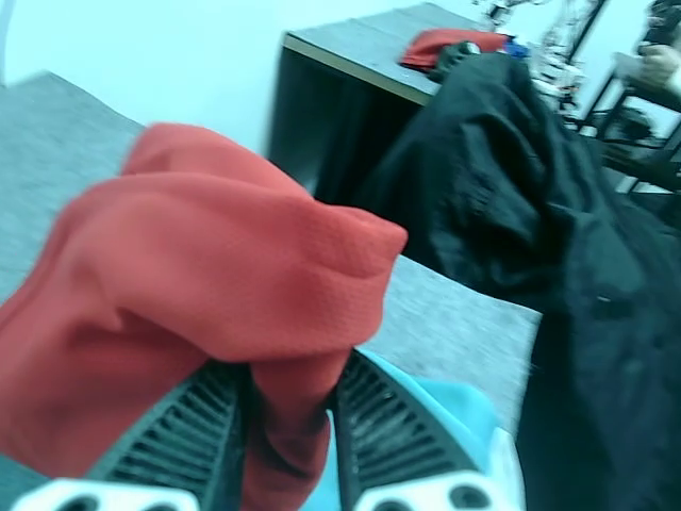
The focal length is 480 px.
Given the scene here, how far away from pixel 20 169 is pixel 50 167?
0.023m

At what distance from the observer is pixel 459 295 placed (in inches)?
17.87

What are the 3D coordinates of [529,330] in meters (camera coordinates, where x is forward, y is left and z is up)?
(0.440, -0.166, -0.068)

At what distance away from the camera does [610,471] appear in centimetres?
55.2

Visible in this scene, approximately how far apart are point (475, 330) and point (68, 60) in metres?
0.548

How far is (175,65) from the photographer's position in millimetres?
719

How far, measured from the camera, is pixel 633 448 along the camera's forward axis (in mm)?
570

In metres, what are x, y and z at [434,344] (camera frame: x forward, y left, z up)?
(0.394, -0.071, -0.073)

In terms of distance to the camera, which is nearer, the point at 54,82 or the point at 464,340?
the point at 464,340

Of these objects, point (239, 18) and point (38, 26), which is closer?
point (38, 26)

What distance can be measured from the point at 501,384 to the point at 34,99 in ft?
1.805

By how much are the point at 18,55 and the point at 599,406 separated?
76.3 centimetres

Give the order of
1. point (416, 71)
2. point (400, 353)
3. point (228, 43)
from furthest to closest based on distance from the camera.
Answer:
point (416, 71), point (228, 43), point (400, 353)

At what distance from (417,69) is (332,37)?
8.24 inches

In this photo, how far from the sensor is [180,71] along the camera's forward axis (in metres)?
0.734

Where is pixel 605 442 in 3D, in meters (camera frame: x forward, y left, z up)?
(0.560, -0.300, -0.217)

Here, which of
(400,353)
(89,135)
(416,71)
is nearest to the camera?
(400,353)

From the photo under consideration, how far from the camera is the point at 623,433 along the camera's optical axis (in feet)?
1.878

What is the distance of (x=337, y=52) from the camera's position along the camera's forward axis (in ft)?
3.413

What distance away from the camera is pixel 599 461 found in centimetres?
56.5

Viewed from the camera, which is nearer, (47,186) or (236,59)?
(47,186)

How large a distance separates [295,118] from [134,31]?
50.9 cm

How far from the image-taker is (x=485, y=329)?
16.75 inches
